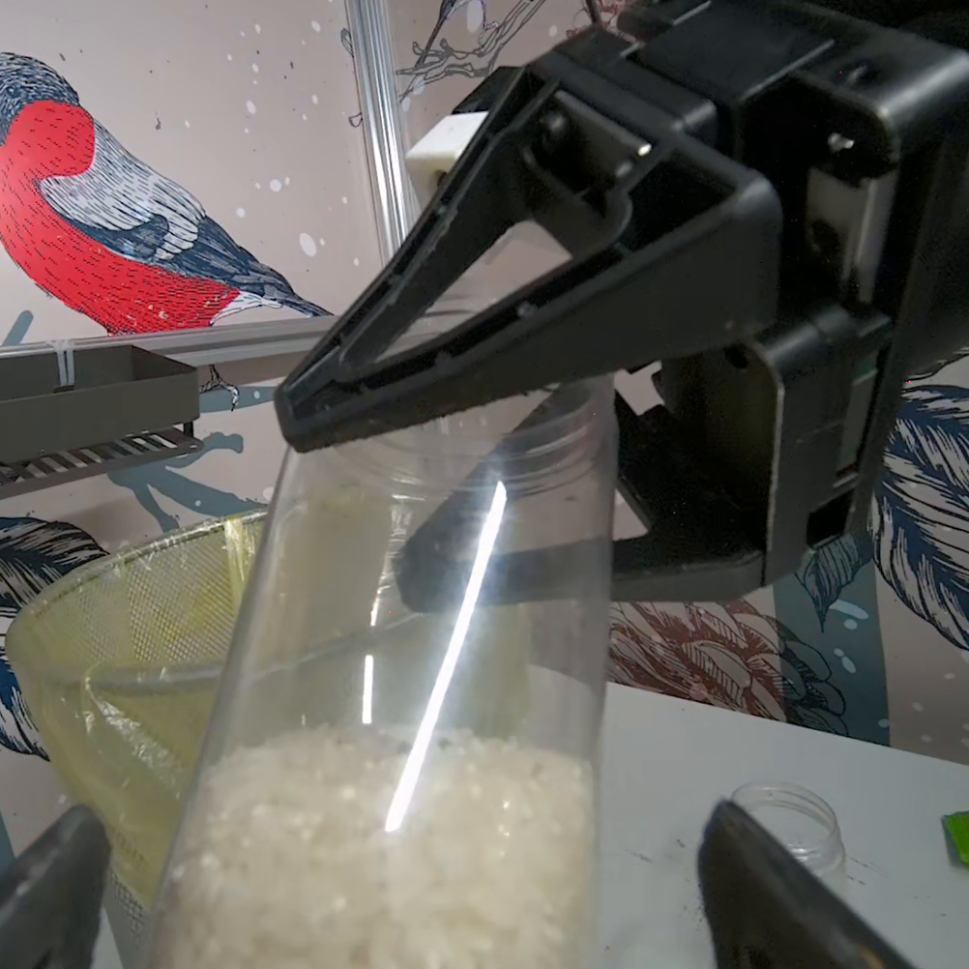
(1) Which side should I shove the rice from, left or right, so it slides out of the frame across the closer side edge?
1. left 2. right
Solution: 2
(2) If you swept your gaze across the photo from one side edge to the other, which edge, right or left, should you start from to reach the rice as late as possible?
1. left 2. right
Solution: 2
